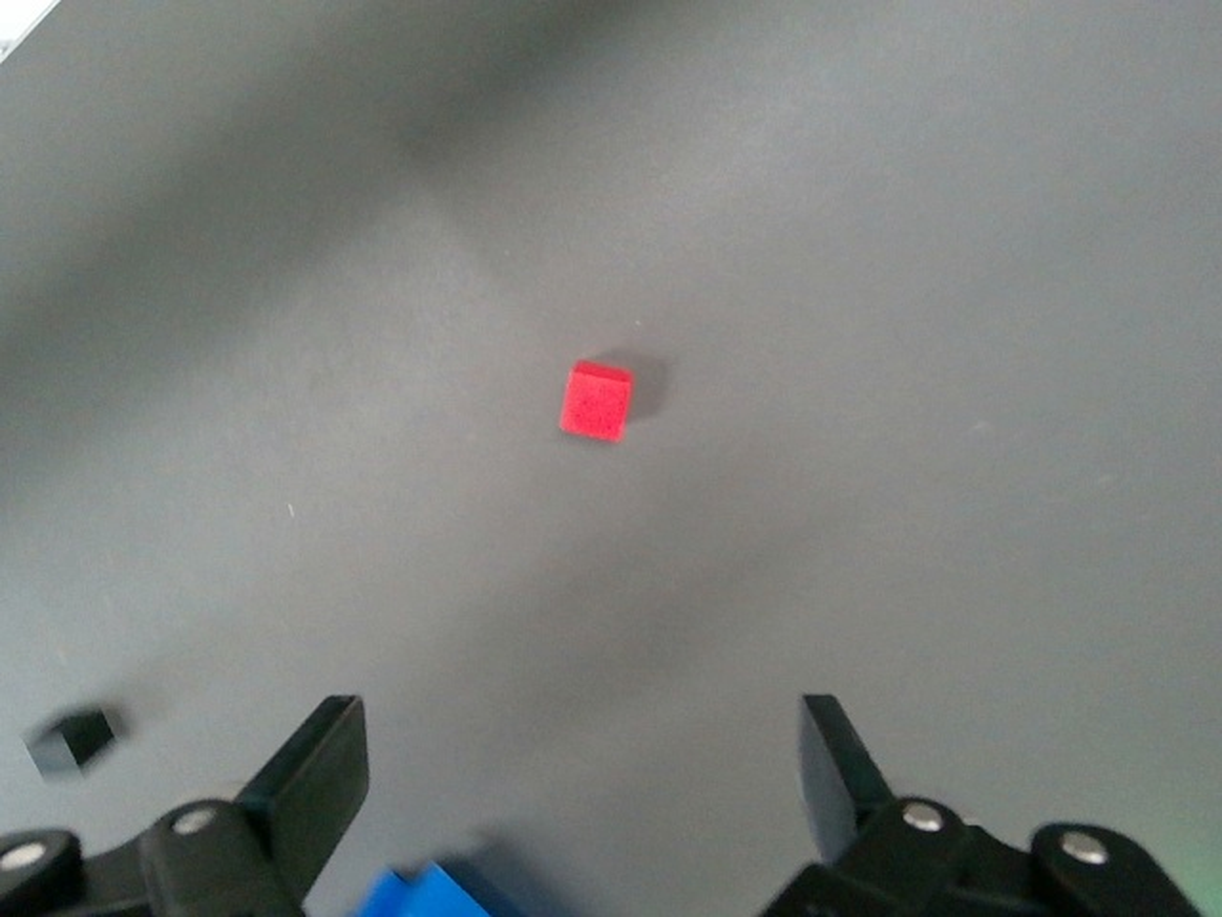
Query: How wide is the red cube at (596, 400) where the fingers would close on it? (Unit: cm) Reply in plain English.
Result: The span of the red cube at (596, 400) from edge to edge is 3.7 centimetres.
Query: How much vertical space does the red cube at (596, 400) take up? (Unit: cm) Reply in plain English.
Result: As it sits, the red cube at (596, 400) is 3.8 centimetres tall.
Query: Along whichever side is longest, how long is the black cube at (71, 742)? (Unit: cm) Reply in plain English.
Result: Based on the photo, the length of the black cube at (71, 742) is estimated at 6.7 centimetres.
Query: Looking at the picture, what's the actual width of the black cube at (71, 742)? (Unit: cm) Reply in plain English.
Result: The black cube at (71, 742) has a width of 4.4 centimetres.
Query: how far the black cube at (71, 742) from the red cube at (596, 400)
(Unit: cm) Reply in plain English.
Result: The Euclidean distance from the black cube at (71, 742) to the red cube at (596, 400) measures 48.6 centimetres.
